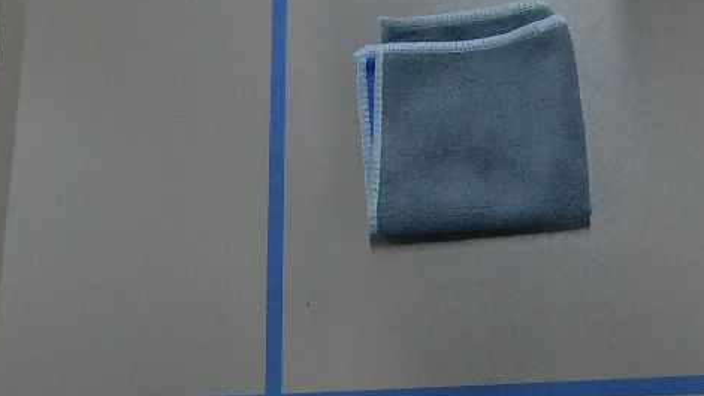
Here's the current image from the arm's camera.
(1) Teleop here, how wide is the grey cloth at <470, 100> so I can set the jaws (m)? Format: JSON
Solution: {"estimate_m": 0.126}
